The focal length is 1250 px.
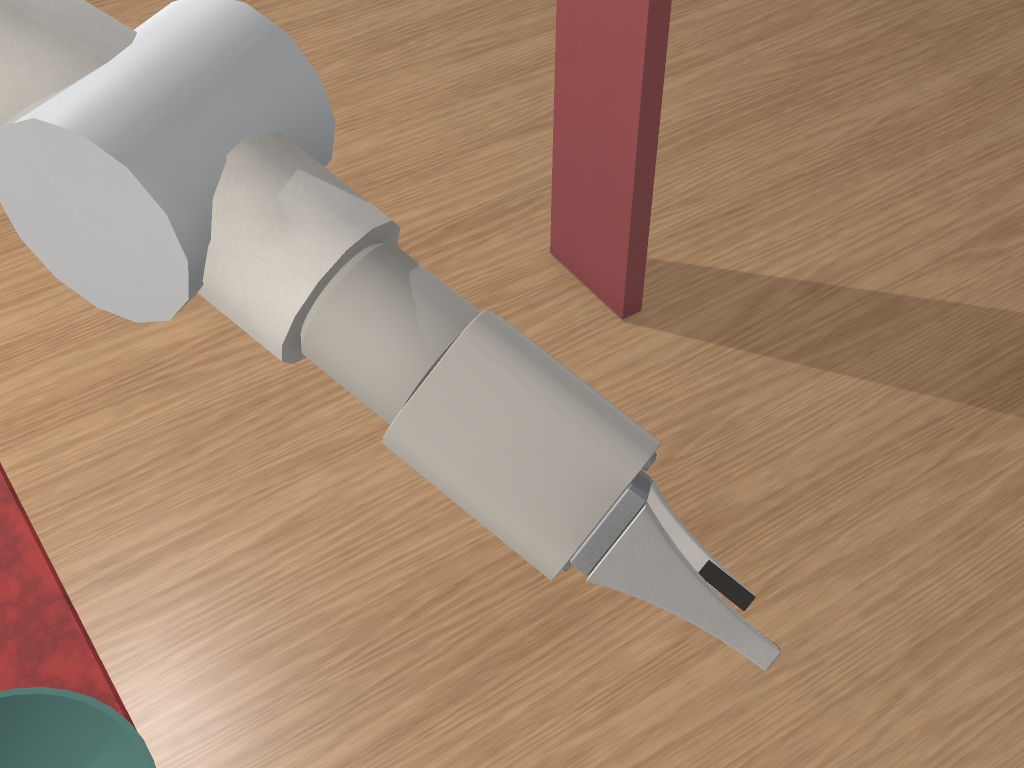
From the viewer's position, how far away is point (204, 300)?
190.7 cm

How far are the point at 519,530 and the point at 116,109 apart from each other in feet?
0.529

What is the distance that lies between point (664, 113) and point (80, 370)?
1106 millimetres

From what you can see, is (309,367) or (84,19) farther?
(309,367)

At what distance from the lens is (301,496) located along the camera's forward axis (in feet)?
5.382

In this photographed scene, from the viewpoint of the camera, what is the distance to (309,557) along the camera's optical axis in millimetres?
1572

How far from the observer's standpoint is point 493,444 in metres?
0.341

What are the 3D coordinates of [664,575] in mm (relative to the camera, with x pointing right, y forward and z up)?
(37, 302, -46)

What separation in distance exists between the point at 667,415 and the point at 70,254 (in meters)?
1.405

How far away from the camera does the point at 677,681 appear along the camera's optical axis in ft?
4.753

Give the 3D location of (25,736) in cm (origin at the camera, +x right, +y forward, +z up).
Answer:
(-19.8, 51.0, -14.4)

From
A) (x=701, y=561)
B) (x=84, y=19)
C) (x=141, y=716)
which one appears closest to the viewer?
(x=84, y=19)

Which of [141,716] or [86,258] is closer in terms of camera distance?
[86,258]

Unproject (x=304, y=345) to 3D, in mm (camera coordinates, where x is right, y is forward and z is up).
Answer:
(-61, 371, 11)

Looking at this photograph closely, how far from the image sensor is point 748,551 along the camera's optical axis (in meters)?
1.577

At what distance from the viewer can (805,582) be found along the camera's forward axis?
154.4 centimetres

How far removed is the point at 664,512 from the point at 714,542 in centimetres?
120.1

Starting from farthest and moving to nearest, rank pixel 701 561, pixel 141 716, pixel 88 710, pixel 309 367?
pixel 309 367 > pixel 141 716 > pixel 88 710 > pixel 701 561

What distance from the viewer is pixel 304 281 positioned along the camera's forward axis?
35.6 centimetres

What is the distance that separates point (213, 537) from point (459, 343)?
1.320 m

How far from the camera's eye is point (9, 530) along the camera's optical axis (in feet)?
1.963

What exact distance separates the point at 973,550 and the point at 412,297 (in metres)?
1.380
